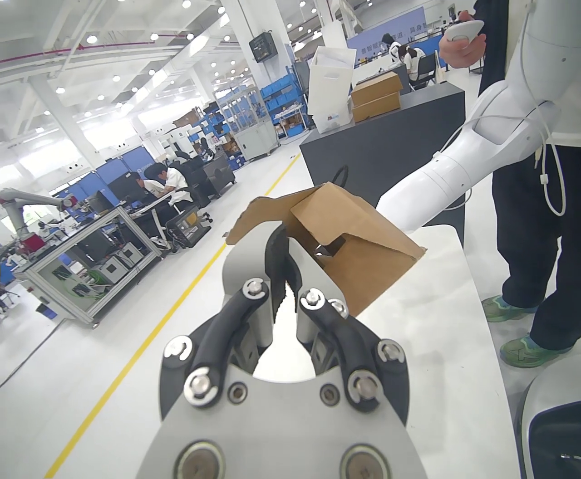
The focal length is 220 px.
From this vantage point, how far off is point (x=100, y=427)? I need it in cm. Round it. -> About 129 cm from the camera.
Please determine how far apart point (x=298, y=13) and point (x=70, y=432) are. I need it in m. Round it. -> Roughly 8.53 m in a straight line.
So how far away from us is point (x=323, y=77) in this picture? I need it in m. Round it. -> 1.01 m from the camera.
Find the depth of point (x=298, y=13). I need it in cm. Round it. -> I'd estimate 527 cm.
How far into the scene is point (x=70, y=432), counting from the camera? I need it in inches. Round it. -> Its depth is about 53 in.
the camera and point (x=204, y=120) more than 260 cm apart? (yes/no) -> yes
